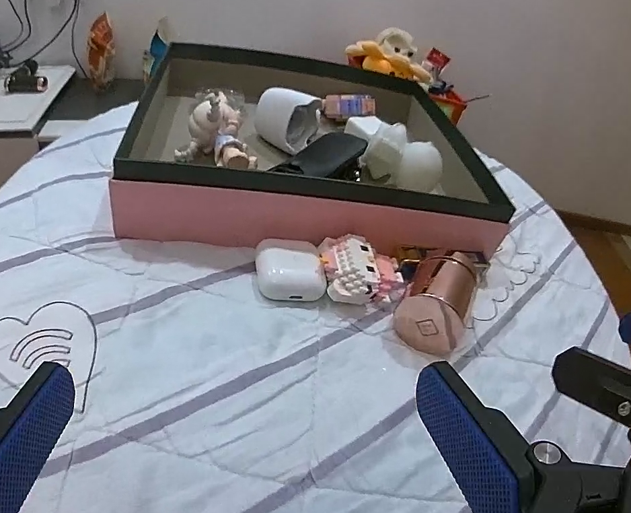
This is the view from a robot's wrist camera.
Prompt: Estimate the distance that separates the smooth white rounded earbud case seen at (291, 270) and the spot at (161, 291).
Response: It comes to 78 mm.

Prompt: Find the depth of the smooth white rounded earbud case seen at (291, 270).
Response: About 247 mm from the camera.

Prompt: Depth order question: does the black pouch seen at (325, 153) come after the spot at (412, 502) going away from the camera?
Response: Yes

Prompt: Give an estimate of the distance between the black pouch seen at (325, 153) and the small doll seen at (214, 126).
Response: Estimated: 95 mm.

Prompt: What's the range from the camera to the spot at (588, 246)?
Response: It's roughly 1973 mm from the lens.

